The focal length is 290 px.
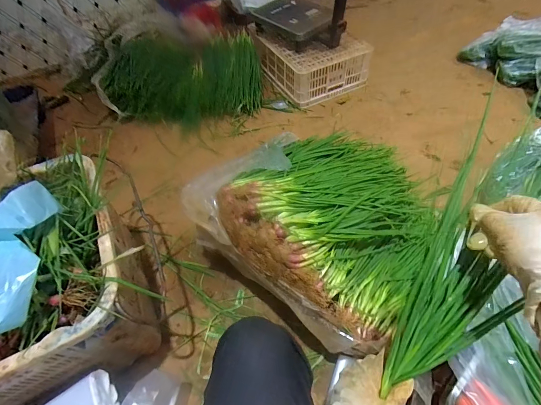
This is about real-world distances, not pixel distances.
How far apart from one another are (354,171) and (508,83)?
1213 mm

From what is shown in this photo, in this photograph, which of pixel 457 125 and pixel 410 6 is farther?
pixel 410 6

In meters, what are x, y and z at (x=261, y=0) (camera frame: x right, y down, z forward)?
(-0.051, -1.187, 1.725)

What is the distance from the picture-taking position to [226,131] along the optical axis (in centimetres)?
127.6

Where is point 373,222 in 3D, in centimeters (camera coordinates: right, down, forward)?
(23.1, 4.4, 65.7)

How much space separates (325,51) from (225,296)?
112.0cm

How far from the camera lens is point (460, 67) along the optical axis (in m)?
1.461

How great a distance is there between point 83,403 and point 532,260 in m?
0.714

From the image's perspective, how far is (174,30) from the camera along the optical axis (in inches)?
57.55

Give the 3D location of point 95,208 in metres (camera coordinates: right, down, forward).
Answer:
(-0.361, 0.011, 0.605)

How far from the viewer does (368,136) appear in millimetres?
1235

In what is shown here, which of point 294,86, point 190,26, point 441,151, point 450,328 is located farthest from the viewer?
point 190,26

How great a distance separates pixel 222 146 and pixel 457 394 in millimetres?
1046

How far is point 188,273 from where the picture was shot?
0.915 m

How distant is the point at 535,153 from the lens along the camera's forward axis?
0.883 metres

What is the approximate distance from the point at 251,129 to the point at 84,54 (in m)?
1.090

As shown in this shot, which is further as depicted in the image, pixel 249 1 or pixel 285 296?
pixel 249 1

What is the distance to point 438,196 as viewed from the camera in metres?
1.029

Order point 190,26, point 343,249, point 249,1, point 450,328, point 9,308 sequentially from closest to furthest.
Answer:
point 450,328 < point 9,308 < point 343,249 < point 190,26 < point 249,1

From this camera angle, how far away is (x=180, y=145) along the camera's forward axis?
49.34 inches

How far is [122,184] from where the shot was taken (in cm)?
99.0

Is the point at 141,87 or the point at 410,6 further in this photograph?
the point at 410,6

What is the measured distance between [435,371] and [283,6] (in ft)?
5.155
